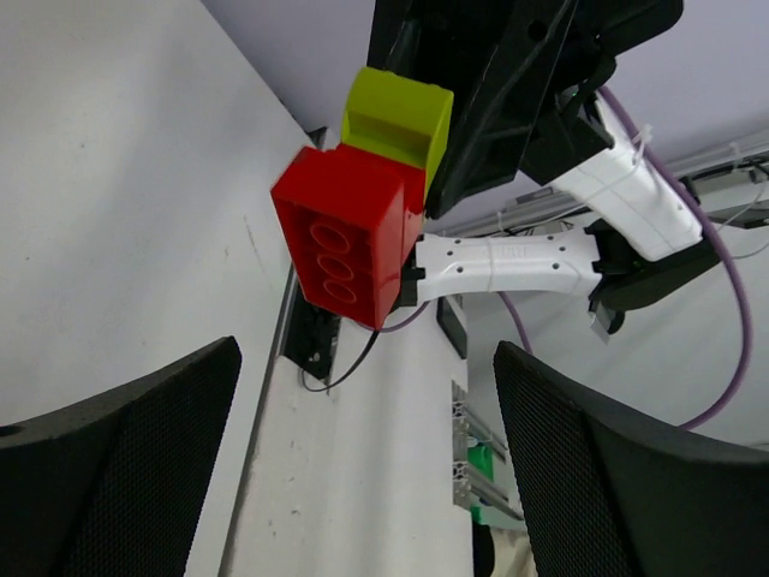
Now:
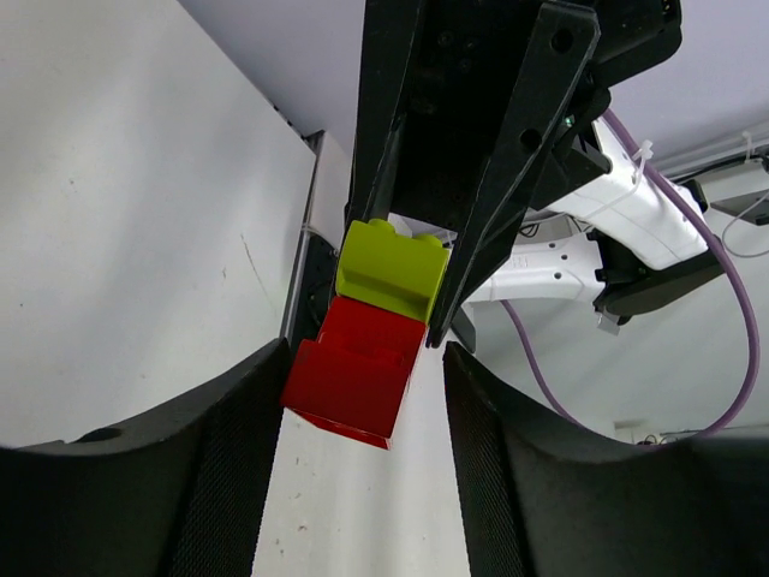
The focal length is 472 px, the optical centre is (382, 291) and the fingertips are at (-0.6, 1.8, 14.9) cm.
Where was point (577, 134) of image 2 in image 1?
[582, 103]
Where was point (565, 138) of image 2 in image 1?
[571, 106]
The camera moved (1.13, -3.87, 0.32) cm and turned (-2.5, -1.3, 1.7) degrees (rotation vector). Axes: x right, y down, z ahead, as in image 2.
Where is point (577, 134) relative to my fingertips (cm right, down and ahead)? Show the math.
In image 1: (582, 103)
Lens distortion: small
With the camera's turn undone = (582, 103) rotated by (2.5, 1.3, -1.7) degrees = (593, 70)
Disparity in y = 70 - 134 = -64 px
Pixels from centre = 70 - 291 = -221 px
Depth = (focal length · move down - pixels from centre · move ahead) / disparity = (472 · (-3.87) - (-221) · 0.32) / (-64) = (-1826.64 - (-70.72)) / (-64) = -1755.92 / (-64) = 27.4 cm
Right of the camera ≈ 11.5 cm
Down from the camera ≈ -9.3 cm
From the fingertips = (right, down, depth) - fingertips = (11.5, -9.3, 27.4) - (-0.6, 1.8, 14.9) = (12.1, -11.1, 12.5) cm
Between the fingers? no
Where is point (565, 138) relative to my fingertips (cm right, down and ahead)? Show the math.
In image 1: (571, 106)
Lens distortion: small
With the camera's turn undone = (571, 106) rotated by (2.5, 1.3, -1.7) degrees = (581, 74)
Disparity in y = 74 - 138 = -64 px
Pixels from centre = 74 - 291 = -217 px
Depth = (focal length · move down - pixels from centre · move ahead) / disparity = (472 · (-3.87) - (-217) · 0.32) / (-64) = (-1826.64 - (-69.44)) / (-64) = -1757.2 / (-64) = 27.5 cm
Right of the camera = (x - centre x) · depth / focal length = (565 - 382) · 27.5 / 472 = 10.7 cm
Down from the camera = (y - centre y) · depth / focal length = (138 - 291) · 27.5 / 472 = -8.9 cm
From the fingertips = (right, down, depth) - fingertips = (10.7, -8.9, 27.5) - (-0.6, 1.8, 14.9) = (11.3, -10.7, 12.6) cm
Between the fingers? no
